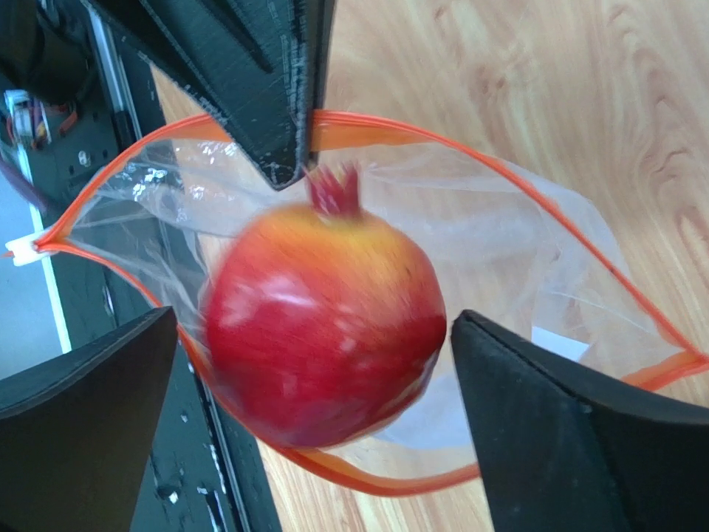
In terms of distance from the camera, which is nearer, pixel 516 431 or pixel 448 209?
pixel 516 431

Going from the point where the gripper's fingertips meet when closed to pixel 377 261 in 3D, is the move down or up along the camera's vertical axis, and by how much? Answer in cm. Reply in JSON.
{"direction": "up", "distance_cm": 1.8}

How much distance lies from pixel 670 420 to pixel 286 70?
0.355 ft

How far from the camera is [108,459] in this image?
0.325ft

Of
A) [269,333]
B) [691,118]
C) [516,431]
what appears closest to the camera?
[516,431]

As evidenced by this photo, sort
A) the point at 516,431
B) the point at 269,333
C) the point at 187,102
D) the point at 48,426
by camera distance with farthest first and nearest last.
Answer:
the point at 187,102 → the point at 269,333 → the point at 516,431 → the point at 48,426

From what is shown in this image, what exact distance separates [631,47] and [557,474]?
14.79 inches

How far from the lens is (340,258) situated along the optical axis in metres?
0.130

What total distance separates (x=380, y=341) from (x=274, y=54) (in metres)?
0.079

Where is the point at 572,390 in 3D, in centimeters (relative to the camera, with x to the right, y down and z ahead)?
(3.8, 2.2, 8.6)

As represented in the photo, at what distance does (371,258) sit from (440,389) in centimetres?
26.5

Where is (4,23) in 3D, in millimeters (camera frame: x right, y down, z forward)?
(-260, -181, 328)

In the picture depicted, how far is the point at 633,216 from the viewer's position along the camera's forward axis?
14.01 inches

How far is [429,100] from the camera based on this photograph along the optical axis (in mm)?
387

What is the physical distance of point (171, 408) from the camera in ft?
1.344

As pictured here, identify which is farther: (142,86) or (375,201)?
(142,86)

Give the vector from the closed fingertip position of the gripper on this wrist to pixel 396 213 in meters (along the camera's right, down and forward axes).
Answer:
(0.047, -0.058, 0.236)

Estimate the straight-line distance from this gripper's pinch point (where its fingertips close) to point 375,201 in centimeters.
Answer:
25.1

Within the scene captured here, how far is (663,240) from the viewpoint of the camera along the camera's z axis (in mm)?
352

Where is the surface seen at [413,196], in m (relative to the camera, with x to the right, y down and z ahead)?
(0.046, -0.055, 0.383)

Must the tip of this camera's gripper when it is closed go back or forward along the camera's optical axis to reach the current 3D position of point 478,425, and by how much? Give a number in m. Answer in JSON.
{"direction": "back", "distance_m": 0.020}

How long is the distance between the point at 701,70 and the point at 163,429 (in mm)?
503

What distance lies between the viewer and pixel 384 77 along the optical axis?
1.293ft

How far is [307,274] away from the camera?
12.7cm

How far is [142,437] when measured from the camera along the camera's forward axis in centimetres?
11.8

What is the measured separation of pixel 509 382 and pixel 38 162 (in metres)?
0.508
